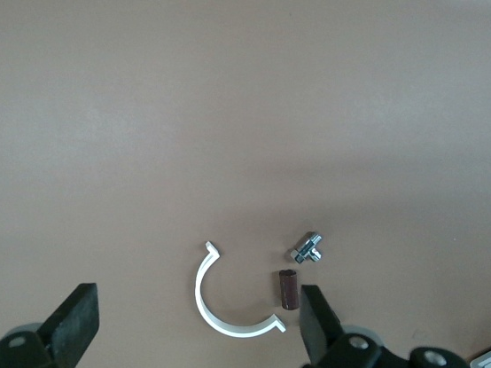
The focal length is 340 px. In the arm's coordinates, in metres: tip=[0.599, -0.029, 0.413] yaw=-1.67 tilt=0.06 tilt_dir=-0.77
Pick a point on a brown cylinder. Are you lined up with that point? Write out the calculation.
Brown cylinder: pixel (287, 276)
Spot straight below the gripper: (205, 201)
Gap right in the picture ≈ 0.134 m
Gap up in the picture ≈ -0.126 m
Picture right, in the arm's axes = (cos(yaw), sin(yaw)) = (cos(-1.67), sin(-1.67)) = (-0.099, -0.995)
Picture up, in the arm's axes = (-sin(yaw), cos(yaw)) = (0.995, -0.099)
Move = gap right × picture right + gap up × picture up = 0.134 × (-0.099, -0.995) + (-0.126) × (0.995, -0.099) = (-0.139, -0.121) m
Goal = tip + move = (0.599, -0.029) + (-0.139, -0.121) = (0.460, -0.150) m
Length of the move = √((-0.139)² + (-0.121)²) = 0.184 m
Lined up (within 0.02 m)? 0.184 ≥ 0.02, so no
